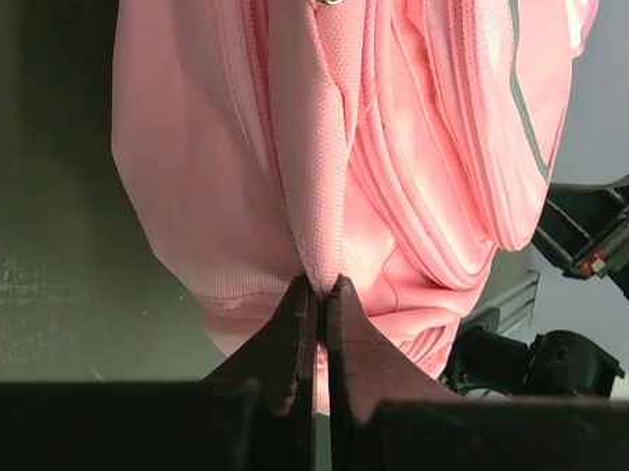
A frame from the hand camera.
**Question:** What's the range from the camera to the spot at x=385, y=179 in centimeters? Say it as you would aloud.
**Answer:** sixteen centimetres

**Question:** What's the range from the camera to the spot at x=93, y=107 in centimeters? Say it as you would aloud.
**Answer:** twenty-one centimetres

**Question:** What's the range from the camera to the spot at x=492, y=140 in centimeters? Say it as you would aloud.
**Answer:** seventeen centimetres

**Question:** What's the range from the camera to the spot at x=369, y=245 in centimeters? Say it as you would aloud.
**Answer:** sixteen centimetres

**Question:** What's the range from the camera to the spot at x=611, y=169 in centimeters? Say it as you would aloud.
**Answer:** seventy-eight centimetres

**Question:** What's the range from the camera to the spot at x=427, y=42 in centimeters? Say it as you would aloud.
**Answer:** fifteen centimetres

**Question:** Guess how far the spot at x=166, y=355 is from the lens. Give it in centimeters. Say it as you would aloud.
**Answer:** twenty-seven centimetres

